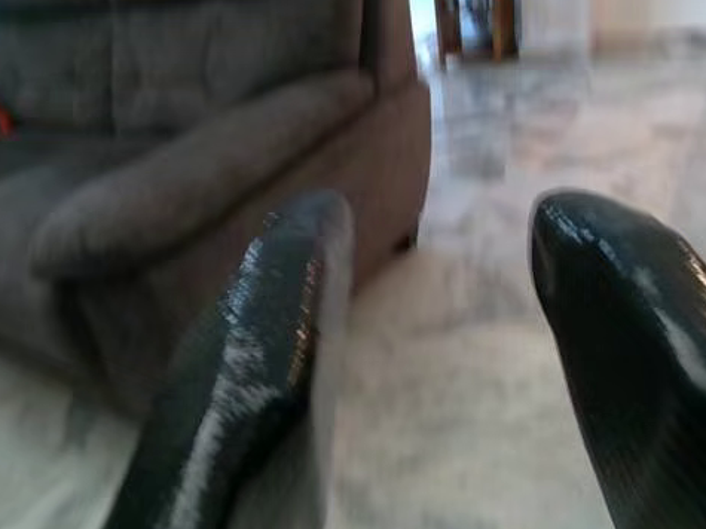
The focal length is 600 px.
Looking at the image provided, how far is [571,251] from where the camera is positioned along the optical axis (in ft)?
0.263

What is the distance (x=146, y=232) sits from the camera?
80.6cm

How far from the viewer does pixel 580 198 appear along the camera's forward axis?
88mm

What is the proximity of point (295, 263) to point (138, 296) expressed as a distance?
0.821 m

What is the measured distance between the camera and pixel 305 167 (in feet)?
3.257

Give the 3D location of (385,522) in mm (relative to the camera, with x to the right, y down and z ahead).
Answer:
(49, 384, 921)

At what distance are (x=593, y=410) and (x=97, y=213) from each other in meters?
0.827

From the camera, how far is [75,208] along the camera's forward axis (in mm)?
835

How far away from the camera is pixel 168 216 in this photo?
2.683 feet

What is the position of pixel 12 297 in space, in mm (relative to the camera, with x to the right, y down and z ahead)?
(-548, 53, 973)

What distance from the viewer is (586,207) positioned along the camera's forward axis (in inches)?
3.31

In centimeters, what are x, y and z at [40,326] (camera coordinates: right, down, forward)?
(-49.2, 9.6, 95.6)

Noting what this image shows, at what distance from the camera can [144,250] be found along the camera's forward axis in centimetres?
80.9

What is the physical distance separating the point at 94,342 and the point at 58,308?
74 mm

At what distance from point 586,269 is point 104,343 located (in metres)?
0.945

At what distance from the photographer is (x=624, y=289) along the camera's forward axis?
2.67 inches
